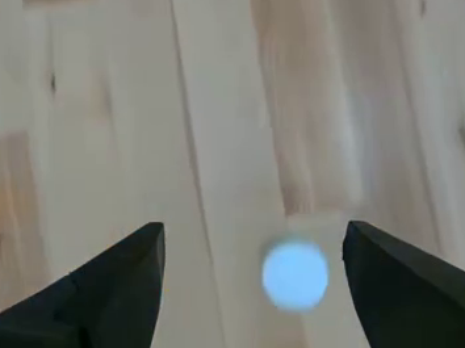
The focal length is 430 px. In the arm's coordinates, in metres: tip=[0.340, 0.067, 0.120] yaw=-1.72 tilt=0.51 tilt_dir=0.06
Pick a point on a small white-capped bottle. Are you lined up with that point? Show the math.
Small white-capped bottle: at (294, 273)
Going straight down, the gripper lands at: (263, 231)
Error right in the image: about 0.014 m
Error up in the image: about -0.016 m
Image right, in the arm's axes = (cos(yaw), sin(yaw)) = (cos(-1.72), sin(-1.72)) = (-0.149, -0.989)
Image up, in the arm's axes = (-sin(yaw), cos(yaw)) = (0.989, -0.149)
Move = error right * image right + error up * image up = 0.014 * (-0.149, -0.989) + (-0.016) * (0.989, -0.149) = (-0.018, -0.011) m
Goal = tip + move = (0.340, 0.067) + (-0.018, -0.011) = (0.322, 0.056) m
Distance to move = sqrt((-0.018)^2 + (-0.011)^2) = 0.021 m
Lined up (within 0.02 m)? 0.021 >= 0.02, so no
